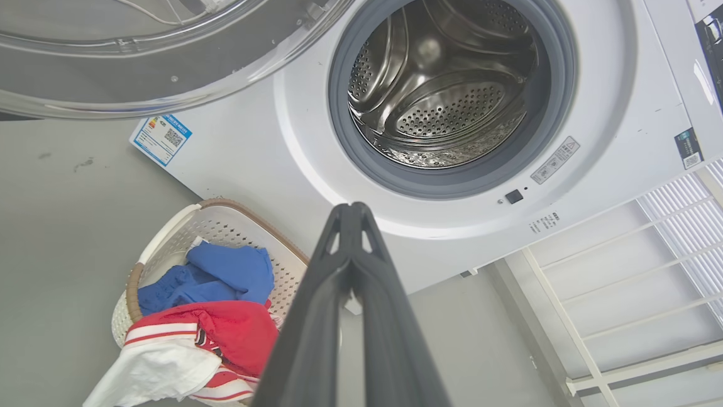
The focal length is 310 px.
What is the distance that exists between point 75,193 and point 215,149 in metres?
0.222

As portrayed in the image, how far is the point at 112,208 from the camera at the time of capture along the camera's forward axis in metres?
0.503

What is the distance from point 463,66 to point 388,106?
215mm

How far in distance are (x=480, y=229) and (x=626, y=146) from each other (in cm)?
24.5

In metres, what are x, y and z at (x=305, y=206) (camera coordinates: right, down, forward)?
(-0.104, 0.005, 0.570)

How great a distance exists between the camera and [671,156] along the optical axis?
0.413 m

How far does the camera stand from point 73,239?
444 millimetres

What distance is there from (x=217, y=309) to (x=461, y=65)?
752mm

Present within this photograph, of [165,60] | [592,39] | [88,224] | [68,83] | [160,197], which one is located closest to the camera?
[68,83]

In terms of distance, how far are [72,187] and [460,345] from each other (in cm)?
112.0

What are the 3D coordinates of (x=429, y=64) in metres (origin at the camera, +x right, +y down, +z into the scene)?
(0.174, -0.355, 0.764)

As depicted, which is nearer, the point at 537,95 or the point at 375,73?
the point at 537,95

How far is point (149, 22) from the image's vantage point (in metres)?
0.239

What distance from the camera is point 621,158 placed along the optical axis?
0.425m

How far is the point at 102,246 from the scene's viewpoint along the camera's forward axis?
468mm

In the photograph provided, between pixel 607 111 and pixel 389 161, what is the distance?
1.057 ft

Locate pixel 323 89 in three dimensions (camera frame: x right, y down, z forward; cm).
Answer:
(-5.7, -17.2, 45.4)

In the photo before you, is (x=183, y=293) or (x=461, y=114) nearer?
(x=183, y=293)

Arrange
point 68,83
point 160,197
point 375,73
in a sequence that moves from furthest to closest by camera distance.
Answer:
point 375,73
point 160,197
point 68,83

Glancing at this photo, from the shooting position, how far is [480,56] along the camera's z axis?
74.5 centimetres

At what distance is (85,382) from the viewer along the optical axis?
0.383m

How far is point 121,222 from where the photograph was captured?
504 mm

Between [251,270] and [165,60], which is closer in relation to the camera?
[165,60]
